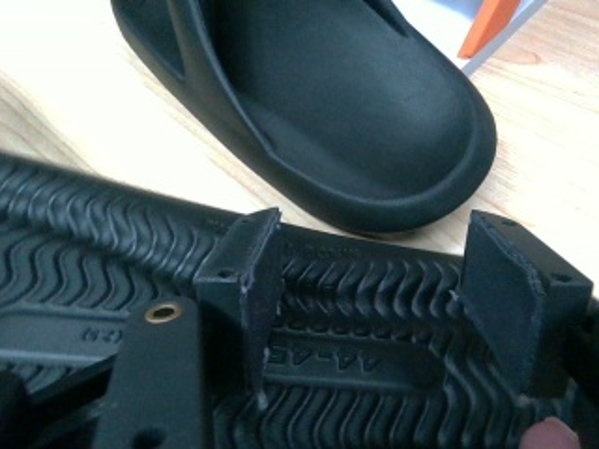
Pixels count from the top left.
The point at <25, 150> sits 22.6 cm from the camera.
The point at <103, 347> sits 10.8 cm from the camera.
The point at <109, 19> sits 27.6 cm from the camera.
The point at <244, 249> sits 8.3 cm from the camera.
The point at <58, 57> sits 26.3 cm from the camera.
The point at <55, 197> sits 14.9 cm from the camera.
